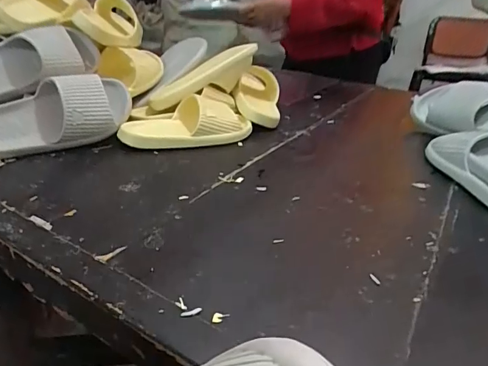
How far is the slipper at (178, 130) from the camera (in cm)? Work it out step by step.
Edges: (116, 135), (252, 124)
Physical size parallel to the image plane ≈ 24.5 cm
Size in pixels = sqrt((252 - 116)^2 + (135 - 124)^2) = 136 px
Focal length ≈ 430 px
Depth = focal length * physical size / size in pixels = 430 * 24.5 / 136 = 77.5 cm
